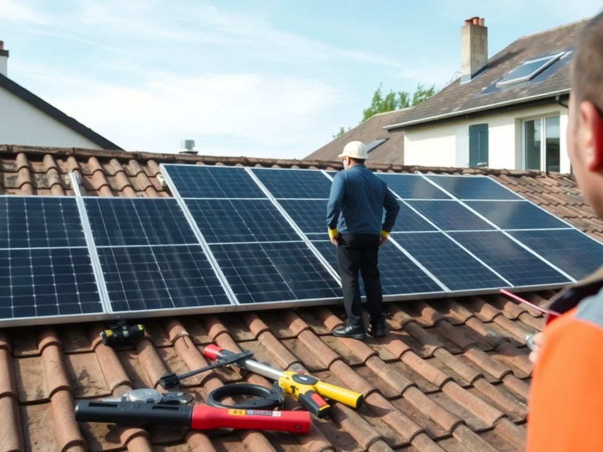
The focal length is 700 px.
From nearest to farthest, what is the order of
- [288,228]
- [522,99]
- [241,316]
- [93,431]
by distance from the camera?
[93,431] → [241,316] → [288,228] → [522,99]

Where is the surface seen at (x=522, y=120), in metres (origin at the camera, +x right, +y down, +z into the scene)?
(6.71, -3.22, 21.18)

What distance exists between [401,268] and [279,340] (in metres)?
1.75

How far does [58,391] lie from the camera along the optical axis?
4.03 meters

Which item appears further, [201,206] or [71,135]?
[71,135]

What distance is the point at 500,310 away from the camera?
633cm

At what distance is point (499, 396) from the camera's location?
479cm

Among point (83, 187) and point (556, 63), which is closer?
point (83, 187)

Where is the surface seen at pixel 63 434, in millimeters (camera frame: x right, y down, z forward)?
(-1217, 1064, 3614)

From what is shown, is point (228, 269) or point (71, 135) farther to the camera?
point (71, 135)

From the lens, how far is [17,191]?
22.5 ft

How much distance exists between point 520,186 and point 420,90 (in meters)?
57.1

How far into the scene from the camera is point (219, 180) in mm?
7476

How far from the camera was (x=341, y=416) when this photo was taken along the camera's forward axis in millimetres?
4195

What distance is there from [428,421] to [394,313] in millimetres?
1728

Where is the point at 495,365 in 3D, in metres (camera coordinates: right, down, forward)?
(1.46, 1.05, 5.23)

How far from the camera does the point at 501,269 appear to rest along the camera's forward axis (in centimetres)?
691

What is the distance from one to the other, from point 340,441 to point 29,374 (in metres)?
1.92

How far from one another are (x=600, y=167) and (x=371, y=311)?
4.40 metres

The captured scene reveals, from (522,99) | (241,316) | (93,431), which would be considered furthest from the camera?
(522,99)

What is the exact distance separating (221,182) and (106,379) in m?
3.46

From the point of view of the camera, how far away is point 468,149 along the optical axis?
23.5 m

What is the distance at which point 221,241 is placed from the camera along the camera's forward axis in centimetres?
615
